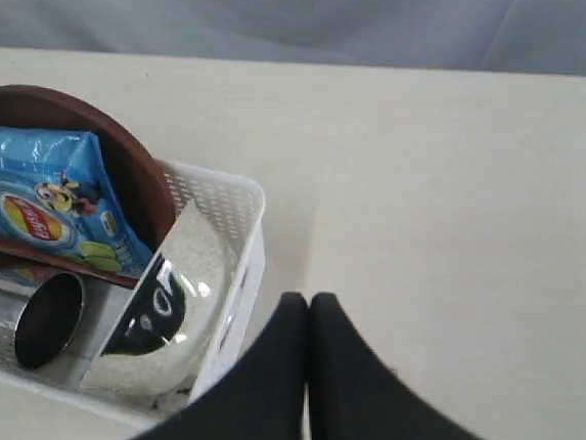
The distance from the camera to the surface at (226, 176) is 31 cm.
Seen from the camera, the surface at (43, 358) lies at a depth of 34 cm.
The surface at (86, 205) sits 31 cm from the camera.
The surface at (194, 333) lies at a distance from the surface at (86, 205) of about 11 cm.
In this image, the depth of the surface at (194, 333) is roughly 27 cm.
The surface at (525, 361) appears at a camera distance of 34 cm.
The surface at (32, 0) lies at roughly 83 cm from the camera.
